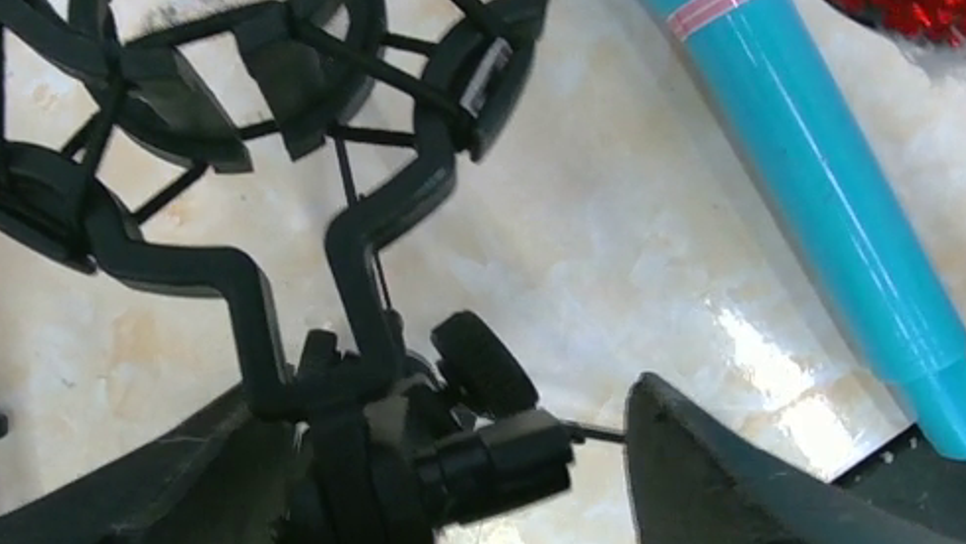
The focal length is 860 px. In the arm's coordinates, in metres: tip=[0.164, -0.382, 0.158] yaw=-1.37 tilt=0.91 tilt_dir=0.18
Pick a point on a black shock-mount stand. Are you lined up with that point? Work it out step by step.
Black shock-mount stand: at (393, 464)
Where the gripper would land if lowered vertically: (453, 394)
Gap right in the image ≈ -0.009 m
Gap up in the image ≈ -0.004 m
Image right, in the arm's axes = (cos(yaw), sin(yaw)) = (cos(-1.37), sin(-1.37)) = (0.199, -0.980)
Image up, in the arm's axes = (-sin(yaw), cos(yaw)) = (0.980, 0.199)
Move = gap right · image right + gap up · image up = -0.009 · (0.199, -0.980) + (-0.004) · (0.980, 0.199) = (-0.006, 0.008) m
New position = tip + move = (0.164, -0.382) + (-0.006, 0.008) = (0.158, -0.374) m
Length of the move = √((-0.006)² + 0.008²) = 0.010 m
Lined up (within 0.02 m)? 0.010 < 0.02, so yes
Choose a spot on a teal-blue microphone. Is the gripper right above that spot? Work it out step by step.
Teal-blue microphone: at (787, 129)
Where the gripper would land if lowered vertically: (453, 394)
Gap right in the image ≈ 0.108 m
Gap up in the image ≈ 0.073 m
Image right, in the arm's axes = (cos(yaw), sin(yaw)) = (cos(-1.37), sin(-1.37)) = (0.199, -0.980)
Image up, in the arm's axes = (-sin(yaw), cos(yaw)) = (0.980, 0.199)
Move = gap right · image right + gap up · image up = 0.108 · (0.199, -0.980) + 0.073 · (0.980, 0.199) = (0.093, -0.091) m
New position = tip + move = (0.164, -0.382) + (0.093, -0.091) = (0.257, -0.473) m
Length of the move = √(0.093² + (-0.091)²) = 0.130 m
Lined up (within 0.02 m)? 0.130 ≥ 0.02, so no
